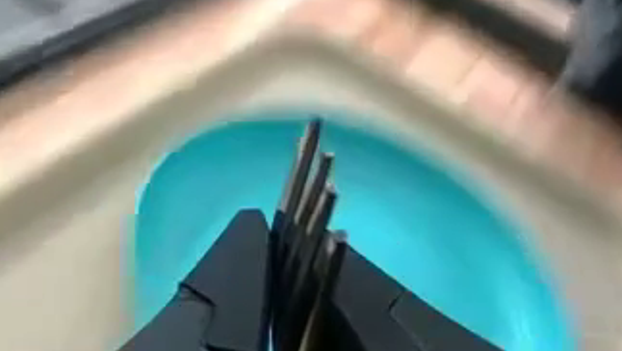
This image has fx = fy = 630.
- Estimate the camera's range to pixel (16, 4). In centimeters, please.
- around 184.9 cm
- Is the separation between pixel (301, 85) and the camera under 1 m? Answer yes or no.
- yes
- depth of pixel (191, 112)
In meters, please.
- around 0.441 m
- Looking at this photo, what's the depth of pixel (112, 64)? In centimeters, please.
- around 45.0 cm
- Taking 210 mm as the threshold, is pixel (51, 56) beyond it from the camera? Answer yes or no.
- yes
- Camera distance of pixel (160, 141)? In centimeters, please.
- around 41.3 cm
